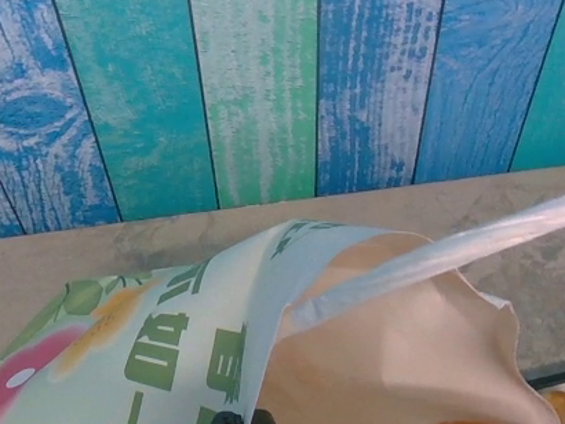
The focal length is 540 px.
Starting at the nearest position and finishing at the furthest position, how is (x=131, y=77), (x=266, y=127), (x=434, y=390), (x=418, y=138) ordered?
1. (x=434, y=390)
2. (x=131, y=77)
3. (x=266, y=127)
4. (x=418, y=138)

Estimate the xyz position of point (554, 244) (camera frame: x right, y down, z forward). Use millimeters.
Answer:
(223, 27, 457)

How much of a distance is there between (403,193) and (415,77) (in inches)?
4.06

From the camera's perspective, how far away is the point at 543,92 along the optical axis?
19.44 inches

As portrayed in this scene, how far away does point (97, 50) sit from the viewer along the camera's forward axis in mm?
407

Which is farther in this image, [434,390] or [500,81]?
[500,81]

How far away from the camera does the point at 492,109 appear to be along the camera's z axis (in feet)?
1.633

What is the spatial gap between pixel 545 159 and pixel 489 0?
0.597 ft

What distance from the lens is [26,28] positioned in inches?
15.23

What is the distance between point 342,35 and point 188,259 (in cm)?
21.9

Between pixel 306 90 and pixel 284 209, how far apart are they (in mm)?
108

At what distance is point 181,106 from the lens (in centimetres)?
44.8

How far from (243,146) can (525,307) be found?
26.2 centimetres

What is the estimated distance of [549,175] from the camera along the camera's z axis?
51.8 cm

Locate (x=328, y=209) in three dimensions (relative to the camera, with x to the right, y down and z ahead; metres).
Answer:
(0.041, -0.001, 0.496)

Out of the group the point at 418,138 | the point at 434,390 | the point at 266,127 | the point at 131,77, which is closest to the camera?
the point at 434,390

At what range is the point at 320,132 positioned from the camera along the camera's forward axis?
1.595 feet

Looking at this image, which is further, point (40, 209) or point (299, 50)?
point (40, 209)

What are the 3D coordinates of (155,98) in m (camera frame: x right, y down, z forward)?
(-0.104, -0.092, 0.440)

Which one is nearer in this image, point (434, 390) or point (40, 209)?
point (434, 390)

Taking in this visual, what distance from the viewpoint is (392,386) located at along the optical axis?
14.8 centimetres

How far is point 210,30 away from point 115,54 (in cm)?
7.5

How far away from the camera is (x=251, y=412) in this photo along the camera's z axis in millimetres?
87
